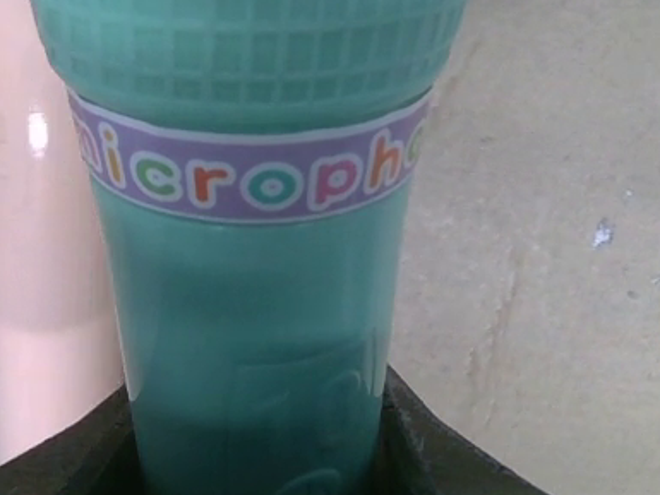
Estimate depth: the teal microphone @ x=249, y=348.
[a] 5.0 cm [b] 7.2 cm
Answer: b
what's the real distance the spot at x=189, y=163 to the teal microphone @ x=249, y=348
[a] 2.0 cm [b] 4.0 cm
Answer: a
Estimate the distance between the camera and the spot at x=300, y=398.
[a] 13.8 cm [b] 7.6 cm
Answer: b
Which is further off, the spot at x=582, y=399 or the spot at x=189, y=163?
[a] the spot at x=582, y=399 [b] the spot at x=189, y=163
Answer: a
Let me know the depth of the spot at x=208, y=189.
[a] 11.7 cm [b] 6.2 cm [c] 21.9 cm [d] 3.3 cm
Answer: b
